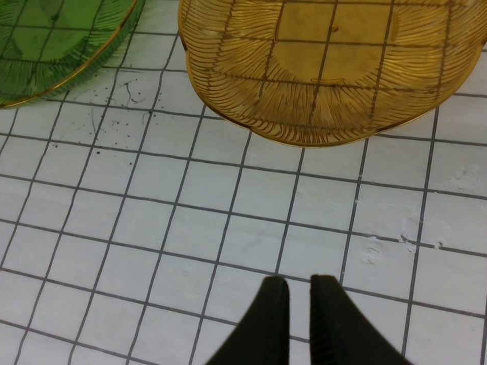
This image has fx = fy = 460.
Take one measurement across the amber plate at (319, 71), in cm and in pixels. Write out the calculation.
True size ≈ 21.2 cm
Opposite edges: (188, 73), (470, 73)
Size in the image = 470 − 188 = 282 px
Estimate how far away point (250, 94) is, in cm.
39.1
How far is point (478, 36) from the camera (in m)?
0.332
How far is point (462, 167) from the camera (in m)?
0.335
